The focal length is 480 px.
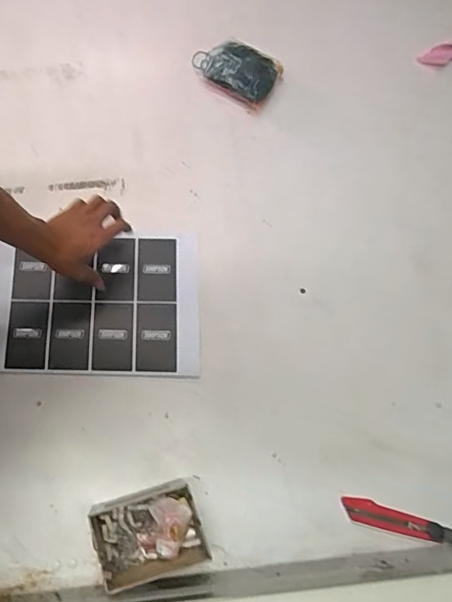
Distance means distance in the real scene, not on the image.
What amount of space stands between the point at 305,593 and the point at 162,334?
1.240ft

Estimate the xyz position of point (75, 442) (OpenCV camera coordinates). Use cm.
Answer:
(-23.0, 21.2, 68.3)

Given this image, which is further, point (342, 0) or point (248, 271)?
point (342, 0)

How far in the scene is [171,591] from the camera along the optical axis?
22.78 inches

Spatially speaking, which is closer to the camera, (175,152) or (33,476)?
(33,476)

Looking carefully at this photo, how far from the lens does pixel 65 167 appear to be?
807 millimetres

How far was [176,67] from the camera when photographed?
897mm

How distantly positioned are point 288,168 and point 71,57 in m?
0.46

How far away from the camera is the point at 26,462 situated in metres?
0.66

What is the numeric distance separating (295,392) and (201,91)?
1.827ft

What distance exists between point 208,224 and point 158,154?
0.527 feet

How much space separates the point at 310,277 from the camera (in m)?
0.82

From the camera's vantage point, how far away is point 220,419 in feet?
2.42

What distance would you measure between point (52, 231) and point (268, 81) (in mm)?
504

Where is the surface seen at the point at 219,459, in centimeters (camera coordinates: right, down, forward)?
(-2.0, 23.4, 72.1)

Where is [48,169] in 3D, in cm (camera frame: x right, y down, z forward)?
(-31.8, -23.0, 79.6)

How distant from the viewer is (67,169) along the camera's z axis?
80.4cm

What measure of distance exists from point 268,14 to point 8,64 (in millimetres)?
519

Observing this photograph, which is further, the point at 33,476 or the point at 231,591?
the point at 33,476

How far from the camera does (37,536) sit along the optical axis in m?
0.64

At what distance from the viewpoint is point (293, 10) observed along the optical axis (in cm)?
101.7

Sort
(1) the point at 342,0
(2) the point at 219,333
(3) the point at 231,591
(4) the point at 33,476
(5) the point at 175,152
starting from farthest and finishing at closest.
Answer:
(1) the point at 342,0 > (5) the point at 175,152 > (2) the point at 219,333 > (4) the point at 33,476 > (3) the point at 231,591

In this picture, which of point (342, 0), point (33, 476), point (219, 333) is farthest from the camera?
point (342, 0)
